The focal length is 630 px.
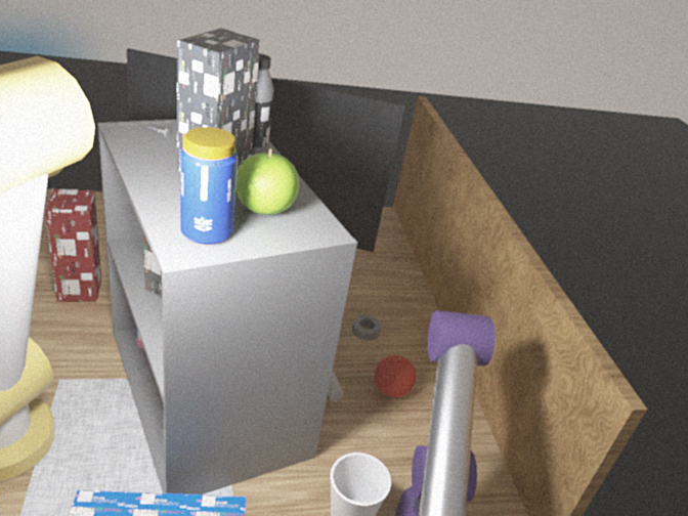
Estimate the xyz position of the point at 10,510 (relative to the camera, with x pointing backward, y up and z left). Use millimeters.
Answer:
(-855, -342, 451)

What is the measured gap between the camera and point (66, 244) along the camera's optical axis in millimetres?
1139

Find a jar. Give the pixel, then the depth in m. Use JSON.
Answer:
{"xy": [208, 184], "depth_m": 0.667}

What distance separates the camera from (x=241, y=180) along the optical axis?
75.4 cm

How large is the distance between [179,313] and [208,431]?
0.717 feet

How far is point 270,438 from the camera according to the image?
91.5 centimetres

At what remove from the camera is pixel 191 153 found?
65.3 cm

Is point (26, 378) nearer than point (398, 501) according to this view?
Yes

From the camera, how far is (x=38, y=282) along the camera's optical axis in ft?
4.088

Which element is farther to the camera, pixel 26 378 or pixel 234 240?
pixel 26 378

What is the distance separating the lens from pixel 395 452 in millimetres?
1033

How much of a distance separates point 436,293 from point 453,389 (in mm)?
606

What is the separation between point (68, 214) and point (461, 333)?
0.719 metres

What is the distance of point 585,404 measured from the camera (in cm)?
83.5

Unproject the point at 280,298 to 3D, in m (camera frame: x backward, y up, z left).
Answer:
(-0.762, -0.049, 0.078)

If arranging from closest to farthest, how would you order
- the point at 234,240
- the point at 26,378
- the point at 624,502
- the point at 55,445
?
the point at 234,240 → the point at 26,378 → the point at 55,445 → the point at 624,502

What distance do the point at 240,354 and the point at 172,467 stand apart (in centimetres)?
20.1

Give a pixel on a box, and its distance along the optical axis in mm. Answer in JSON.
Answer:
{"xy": [217, 86], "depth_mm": 759}

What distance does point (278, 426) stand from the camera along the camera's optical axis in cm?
90.7
